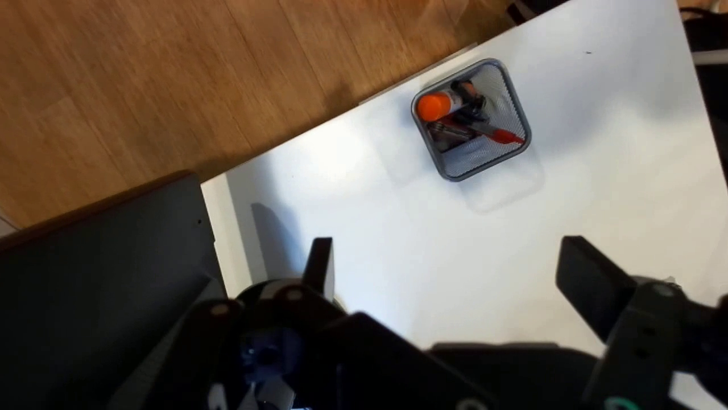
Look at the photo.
As seen in the photo, which lies farther from the camera: point (578, 271) or the orange-capped glue stick at (435, 106)? Answer: the orange-capped glue stick at (435, 106)
what depth is point (334, 29) at
No need to be exact. Answer: 1178 mm
Check: point (45, 112) nearer than 3000 mm to camera? Answer: yes
Compare the depth of point (564, 232) and point (118, 311); which is closer to the camera? Answer: point (118, 311)
between point (153, 158) and point (43, 264) which is further from camera Answer: point (153, 158)
